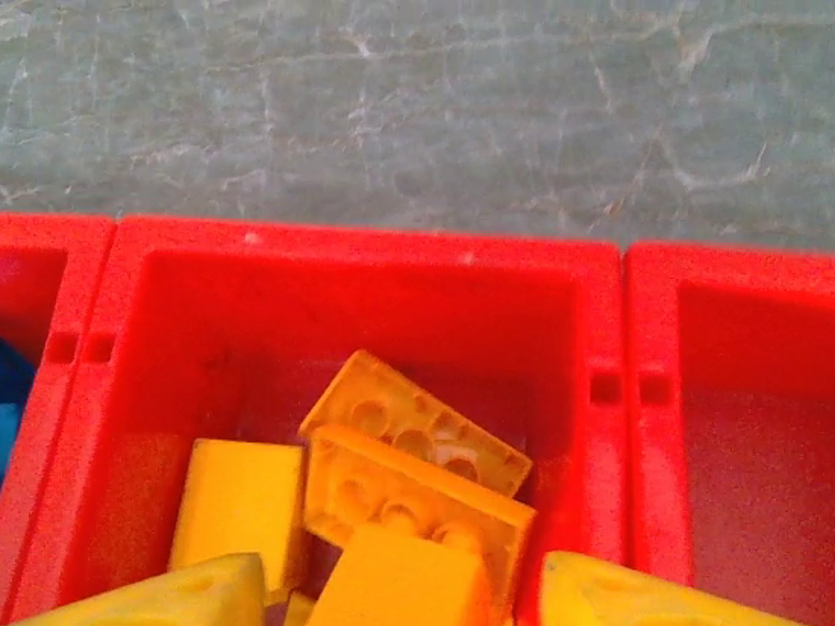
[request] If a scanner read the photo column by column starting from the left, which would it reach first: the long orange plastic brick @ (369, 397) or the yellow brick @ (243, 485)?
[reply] the yellow brick
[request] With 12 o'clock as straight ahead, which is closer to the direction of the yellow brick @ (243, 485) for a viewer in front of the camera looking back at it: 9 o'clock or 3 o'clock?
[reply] 3 o'clock
